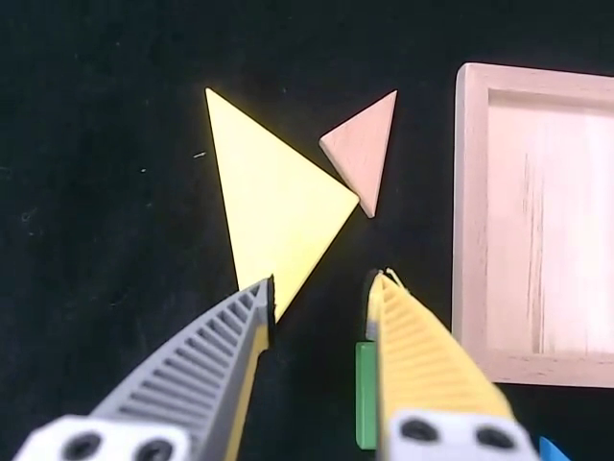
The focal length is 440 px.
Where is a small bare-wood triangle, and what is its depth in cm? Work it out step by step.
Location: (364, 148)
Edge pixels: (320, 142), (385, 154)
Apparent size = √((385 - 320)² + (154 - 142)²) = 66 px
Physical size ≈ 2.5 cm
Distance from the camera = focal length · physical size / apparent size = 440 · 2.5 / 66 = 16.7 cm
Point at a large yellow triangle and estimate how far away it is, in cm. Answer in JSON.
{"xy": [272, 206], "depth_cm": 15.7}
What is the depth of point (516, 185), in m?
0.168
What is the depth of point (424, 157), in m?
0.168
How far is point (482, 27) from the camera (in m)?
0.176
